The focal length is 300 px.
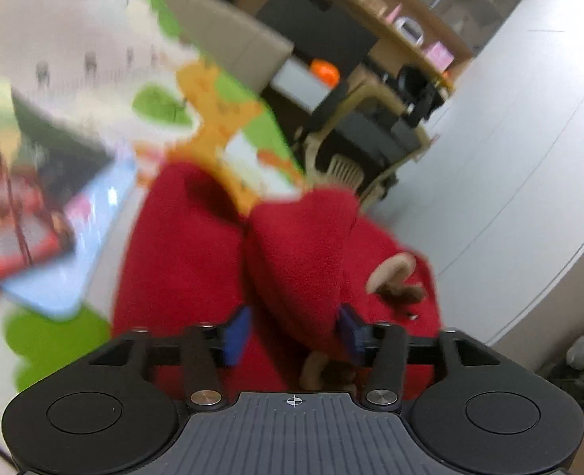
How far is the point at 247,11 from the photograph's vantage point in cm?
147.9

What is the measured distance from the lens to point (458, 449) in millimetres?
39

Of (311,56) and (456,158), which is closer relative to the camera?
(456,158)

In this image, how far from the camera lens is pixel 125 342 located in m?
0.082

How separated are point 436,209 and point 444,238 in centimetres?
17.7

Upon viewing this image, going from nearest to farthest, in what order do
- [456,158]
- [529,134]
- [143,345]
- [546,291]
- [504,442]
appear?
1. [504,442]
2. [143,345]
3. [546,291]
4. [529,134]
5. [456,158]

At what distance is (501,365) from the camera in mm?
63

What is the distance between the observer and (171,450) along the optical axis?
1.66 inches

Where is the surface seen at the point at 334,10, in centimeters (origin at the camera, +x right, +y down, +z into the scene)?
(26.4, -143.1, 148.1)

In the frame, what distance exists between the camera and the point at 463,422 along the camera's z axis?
0.046m

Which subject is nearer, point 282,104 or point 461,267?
point 461,267

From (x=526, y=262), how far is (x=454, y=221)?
0.395m

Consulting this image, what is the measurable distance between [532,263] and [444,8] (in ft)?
6.255

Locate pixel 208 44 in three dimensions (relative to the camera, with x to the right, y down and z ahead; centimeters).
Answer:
(-40.6, -94.1, 120.1)

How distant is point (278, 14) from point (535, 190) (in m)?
1.681

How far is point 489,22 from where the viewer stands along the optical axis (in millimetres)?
1318

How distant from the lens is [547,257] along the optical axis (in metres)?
0.648

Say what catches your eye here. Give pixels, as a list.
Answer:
- light-blue box [77,252]
